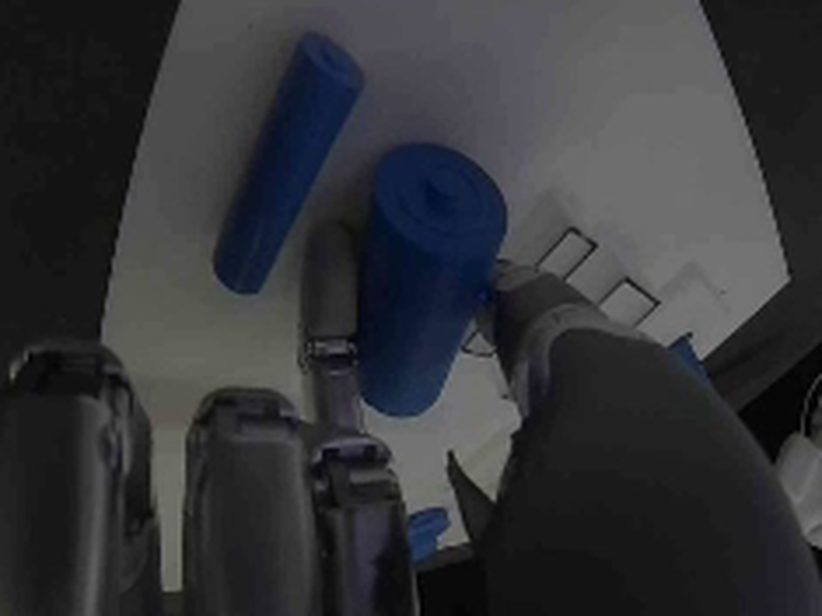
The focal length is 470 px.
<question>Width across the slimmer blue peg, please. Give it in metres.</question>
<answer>about 0.014 meters</answer>
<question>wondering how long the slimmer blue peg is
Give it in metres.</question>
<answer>about 0.051 meters</answer>
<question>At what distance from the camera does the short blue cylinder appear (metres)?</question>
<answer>about 0.102 meters</answer>
